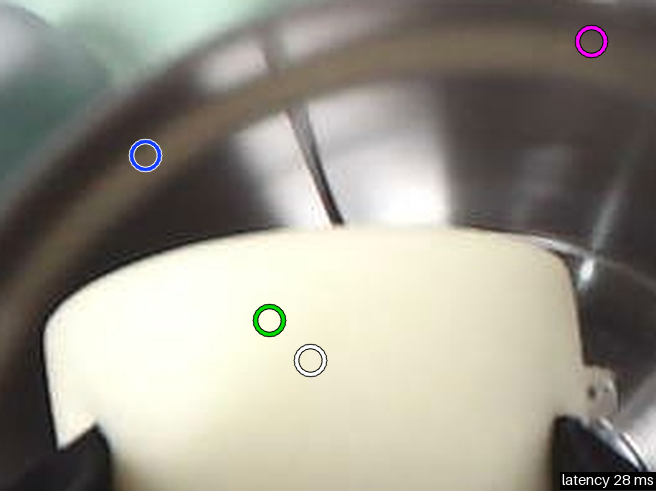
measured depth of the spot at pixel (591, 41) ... 6.0 inches
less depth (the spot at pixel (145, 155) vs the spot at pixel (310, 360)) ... the spot at pixel (310, 360)
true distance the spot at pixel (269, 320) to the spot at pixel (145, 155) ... 2.4 inches
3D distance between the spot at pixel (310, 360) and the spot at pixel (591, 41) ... 2.8 inches
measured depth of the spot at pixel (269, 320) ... 4.1 inches
